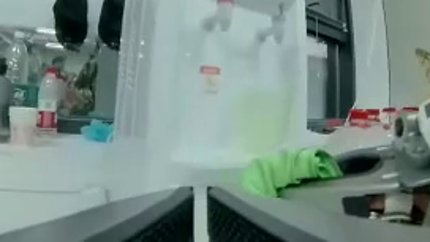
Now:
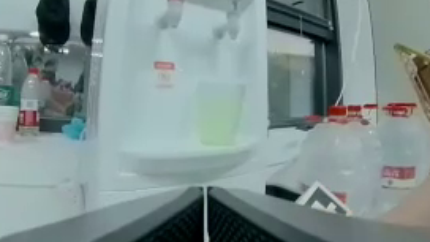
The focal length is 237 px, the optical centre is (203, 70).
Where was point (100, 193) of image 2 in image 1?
hidden
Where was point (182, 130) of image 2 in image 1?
[227, 137]
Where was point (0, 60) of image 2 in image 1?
[16, 59]
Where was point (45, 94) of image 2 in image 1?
[60, 93]
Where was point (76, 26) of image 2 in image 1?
[94, 24]
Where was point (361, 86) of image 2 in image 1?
[374, 89]
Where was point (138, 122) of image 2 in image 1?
[184, 129]
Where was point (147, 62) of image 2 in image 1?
[193, 66]
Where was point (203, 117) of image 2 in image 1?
[248, 124]
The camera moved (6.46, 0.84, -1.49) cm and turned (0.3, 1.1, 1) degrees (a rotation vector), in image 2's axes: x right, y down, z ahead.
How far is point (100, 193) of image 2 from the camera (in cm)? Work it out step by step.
Same point in image 1: hidden, so can't triangulate
Depth: about 27.6 cm
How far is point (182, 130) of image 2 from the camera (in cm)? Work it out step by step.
Same point in image 1: (227, 137)
Lens distortion: small
Corrected for the turn = (227, 137) rotated by (-0.3, -1.1, -1) degrees = (224, 138)
Disparity in x = 224 - 182 = 42 px
Pixels from centre = 224 - 203 = 21 px
Depth = (focal length * move right - pixels from centre * move ahead) / disparity = (237 * 6.46 - 21 * (-1.49)) / 42 = (1531.02 - (-31.29)) / 42 = 1562.31 / 42 = 37.2 cm
